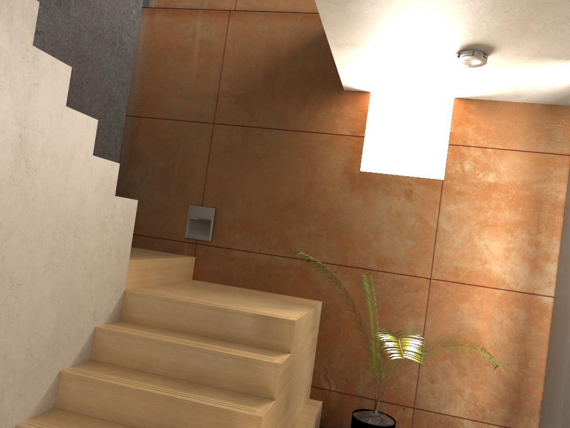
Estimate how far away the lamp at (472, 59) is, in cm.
278.5
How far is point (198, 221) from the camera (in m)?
3.910
